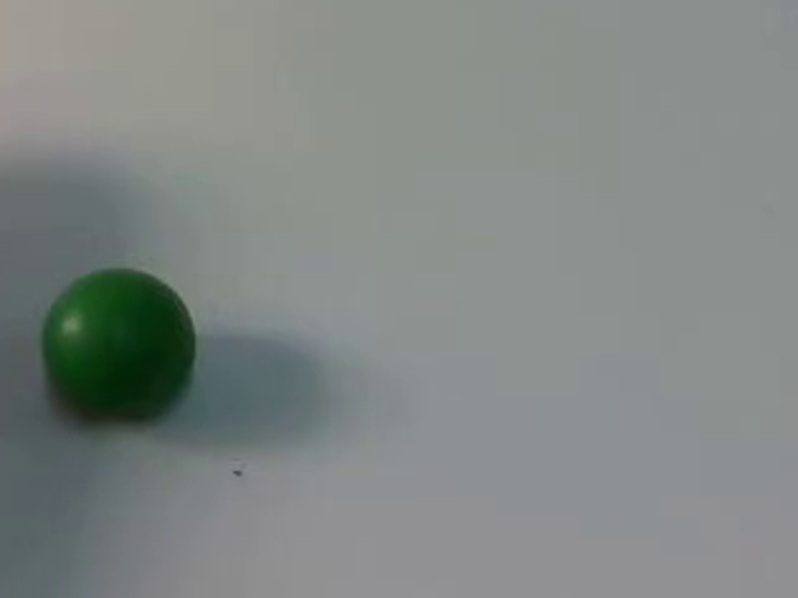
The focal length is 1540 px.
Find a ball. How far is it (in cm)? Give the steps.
Position in the image: (120, 340)
Edge pixels: (41, 345), (196, 345)
Apparent size = 196 - 41 = 155 px
True size ≈ 4.4 cm
Depth = focal length × true size / apparent size = 1540 × 4.4 / 155 = 43.7 cm
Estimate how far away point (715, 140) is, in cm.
54.4
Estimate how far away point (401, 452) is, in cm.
46.0
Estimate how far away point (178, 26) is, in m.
0.586
